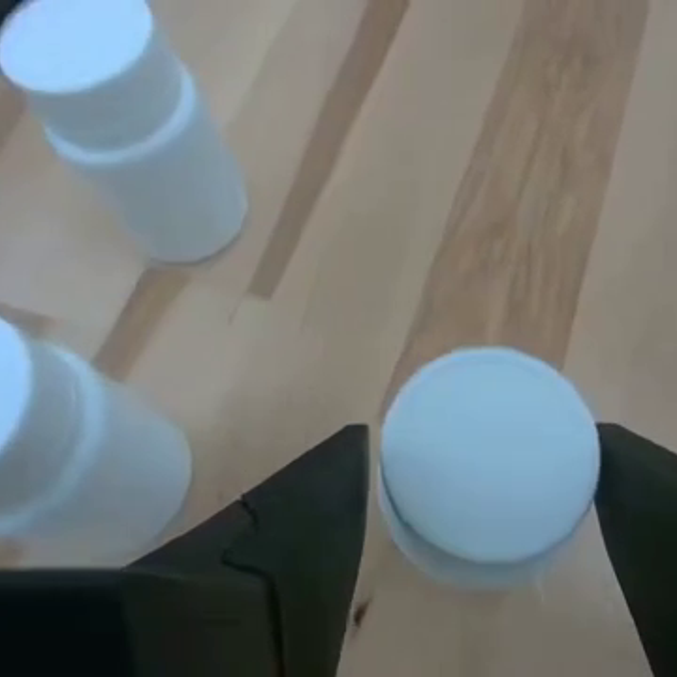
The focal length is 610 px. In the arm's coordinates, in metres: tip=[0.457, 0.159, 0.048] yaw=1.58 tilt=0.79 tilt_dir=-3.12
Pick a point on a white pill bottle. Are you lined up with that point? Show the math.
White pill bottle: pixel (491, 461)
Where the gripper would land, going straight down: (481, 446)
Error right in the image: about 0.000 m
Error up in the image: about -0.005 m
Image right, in the arm's axes = (cos(yaw), sin(yaw)) = (cos(1.58), sin(1.58)) = (-0.009, 1.000)
Image up, in the arm's axes = (-sin(yaw), cos(yaw)) = (-1.000, -0.009)
Move = error right * image right + error up * image up = 0.000 * (-0.009, 1.000) + (-0.005) * (-1.000, -0.009) = (0.005, 0.000) m
Target = tip + move = (0.457, 0.159) + (0.005, 0.000) = (0.462, 0.159) m
Length of the move = sqrt(0.005^2 + 0.000^2) = 0.005 m
Lined up (within 0.02 m)? 0.005 < 0.02, so yes
